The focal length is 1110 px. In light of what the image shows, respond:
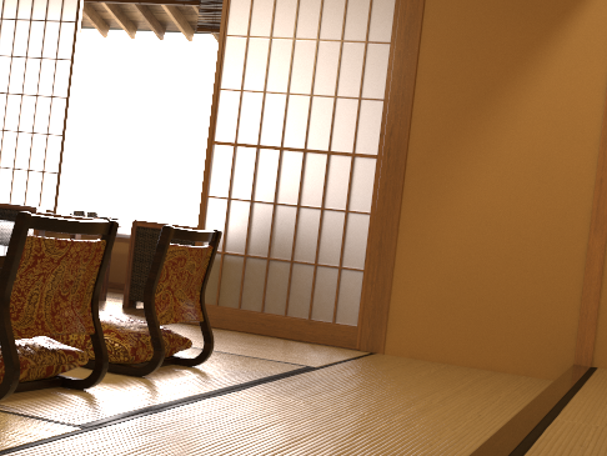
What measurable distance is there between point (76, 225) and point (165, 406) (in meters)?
0.62

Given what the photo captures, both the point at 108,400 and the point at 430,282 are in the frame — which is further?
the point at 430,282

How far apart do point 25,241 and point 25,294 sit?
0.55 ft

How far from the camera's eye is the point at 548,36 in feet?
18.0

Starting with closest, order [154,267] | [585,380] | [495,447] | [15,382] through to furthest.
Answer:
[495,447] → [15,382] → [154,267] → [585,380]

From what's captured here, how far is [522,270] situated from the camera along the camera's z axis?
215 inches

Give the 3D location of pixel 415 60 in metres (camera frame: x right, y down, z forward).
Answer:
(0.56, -0.85, 5.67)

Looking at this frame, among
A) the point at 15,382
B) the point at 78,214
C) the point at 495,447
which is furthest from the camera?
the point at 78,214

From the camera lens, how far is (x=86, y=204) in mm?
15017

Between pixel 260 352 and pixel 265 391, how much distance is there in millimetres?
1151

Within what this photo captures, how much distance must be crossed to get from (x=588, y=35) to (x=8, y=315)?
3433 millimetres

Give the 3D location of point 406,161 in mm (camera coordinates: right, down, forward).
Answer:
(520, -336, 5673)

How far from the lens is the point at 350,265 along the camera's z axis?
8.71 m

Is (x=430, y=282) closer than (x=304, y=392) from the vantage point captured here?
No

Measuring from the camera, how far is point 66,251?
3.21m

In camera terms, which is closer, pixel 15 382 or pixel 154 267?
pixel 15 382

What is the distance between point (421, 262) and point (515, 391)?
1.03 metres

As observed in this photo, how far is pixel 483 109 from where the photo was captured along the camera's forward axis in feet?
18.3

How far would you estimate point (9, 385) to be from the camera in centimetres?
301

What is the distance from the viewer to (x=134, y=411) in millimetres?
3201

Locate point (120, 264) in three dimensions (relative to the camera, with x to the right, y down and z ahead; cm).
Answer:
(-134, 27, 803)

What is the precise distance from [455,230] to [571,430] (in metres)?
2.37

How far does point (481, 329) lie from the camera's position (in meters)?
5.53
